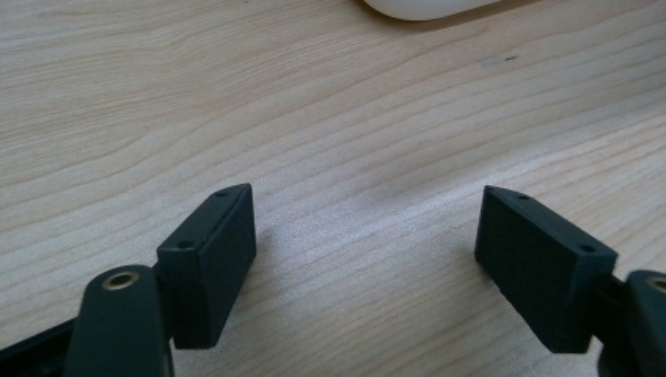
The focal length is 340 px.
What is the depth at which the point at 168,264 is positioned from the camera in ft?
0.203

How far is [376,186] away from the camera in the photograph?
11.8cm

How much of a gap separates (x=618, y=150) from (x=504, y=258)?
0.085 m

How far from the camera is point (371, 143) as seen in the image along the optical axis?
0.414 ft

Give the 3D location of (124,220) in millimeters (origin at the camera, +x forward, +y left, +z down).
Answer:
(111, 69, 10)

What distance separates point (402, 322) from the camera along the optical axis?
96 mm

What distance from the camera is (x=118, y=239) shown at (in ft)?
0.355

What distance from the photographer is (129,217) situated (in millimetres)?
112

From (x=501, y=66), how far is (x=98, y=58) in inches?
6.90

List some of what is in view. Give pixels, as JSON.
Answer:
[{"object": "tub", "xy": [428, 7]}]

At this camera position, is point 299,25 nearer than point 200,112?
No

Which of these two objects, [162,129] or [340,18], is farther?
[340,18]

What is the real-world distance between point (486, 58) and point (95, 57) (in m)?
0.171

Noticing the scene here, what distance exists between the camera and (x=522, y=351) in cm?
9.3

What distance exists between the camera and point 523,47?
0.152 meters

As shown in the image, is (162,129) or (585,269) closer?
(585,269)

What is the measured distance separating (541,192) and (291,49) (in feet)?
0.377

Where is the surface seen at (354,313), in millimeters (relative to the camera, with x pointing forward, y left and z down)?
(98, -6, 36)
